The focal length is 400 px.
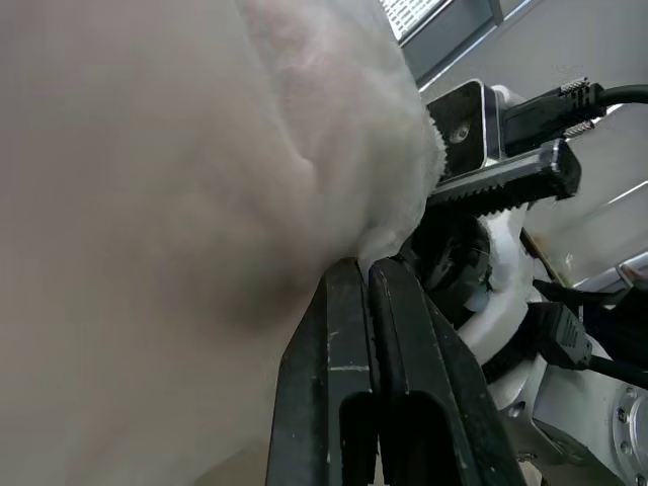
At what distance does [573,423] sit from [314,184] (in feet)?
0.494

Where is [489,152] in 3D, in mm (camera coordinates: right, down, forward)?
(50, -28, 119)

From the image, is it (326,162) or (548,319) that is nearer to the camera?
(326,162)

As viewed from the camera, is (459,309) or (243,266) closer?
(243,266)

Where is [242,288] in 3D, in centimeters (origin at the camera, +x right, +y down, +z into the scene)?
(-1.7, 1.0, 8.6)

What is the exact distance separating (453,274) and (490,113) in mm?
52

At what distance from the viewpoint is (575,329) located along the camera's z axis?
14.1 cm

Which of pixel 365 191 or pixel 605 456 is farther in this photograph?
pixel 605 456

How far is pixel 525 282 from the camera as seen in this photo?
12.9cm

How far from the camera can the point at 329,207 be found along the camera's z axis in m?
0.081

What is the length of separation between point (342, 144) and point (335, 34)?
2.4 cm

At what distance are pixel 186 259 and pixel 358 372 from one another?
0.144 feet

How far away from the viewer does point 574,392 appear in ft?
0.519

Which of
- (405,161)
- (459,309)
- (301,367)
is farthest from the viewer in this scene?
(459,309)

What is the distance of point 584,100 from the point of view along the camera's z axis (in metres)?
0.108

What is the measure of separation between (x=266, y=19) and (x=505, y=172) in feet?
0.228

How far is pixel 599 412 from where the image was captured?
164 millimetres

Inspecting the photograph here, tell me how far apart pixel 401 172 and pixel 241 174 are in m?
0.037

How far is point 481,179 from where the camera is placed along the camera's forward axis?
11.0 cm

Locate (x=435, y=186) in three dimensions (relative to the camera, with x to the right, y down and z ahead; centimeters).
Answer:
(3.2, -1.6, 11.1)

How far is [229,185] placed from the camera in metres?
0.079

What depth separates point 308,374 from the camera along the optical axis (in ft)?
0.205

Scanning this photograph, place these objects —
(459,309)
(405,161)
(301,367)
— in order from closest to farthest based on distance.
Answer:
(301,367) < (405,161) < (459,309)
